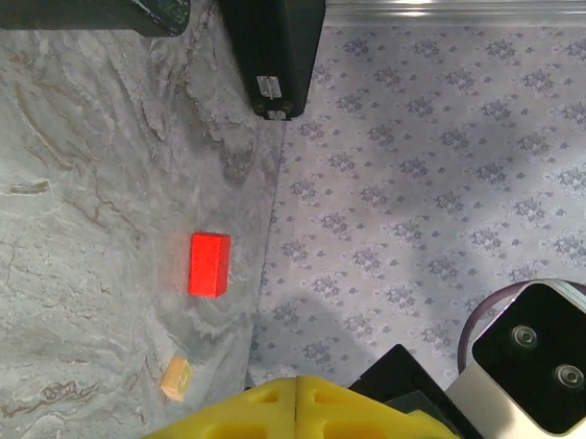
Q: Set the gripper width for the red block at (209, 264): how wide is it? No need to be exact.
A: 0.04 m
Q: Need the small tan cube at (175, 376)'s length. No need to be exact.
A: 0.04 m
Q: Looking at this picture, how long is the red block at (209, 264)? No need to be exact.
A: 0.06 m
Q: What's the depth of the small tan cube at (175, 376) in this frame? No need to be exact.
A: 0.37 m
